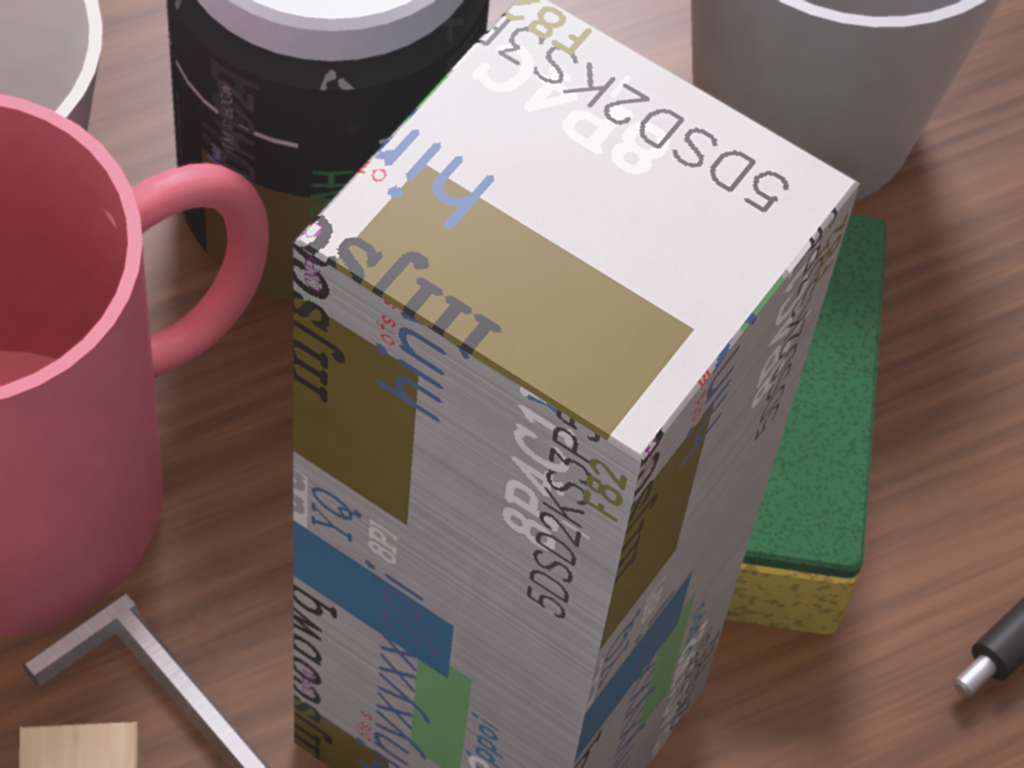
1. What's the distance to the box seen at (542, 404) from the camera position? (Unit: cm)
45.4 cm.
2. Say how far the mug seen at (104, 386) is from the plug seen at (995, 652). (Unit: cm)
22.7 cm.
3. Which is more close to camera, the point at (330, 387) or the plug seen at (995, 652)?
The point at (330, 387).
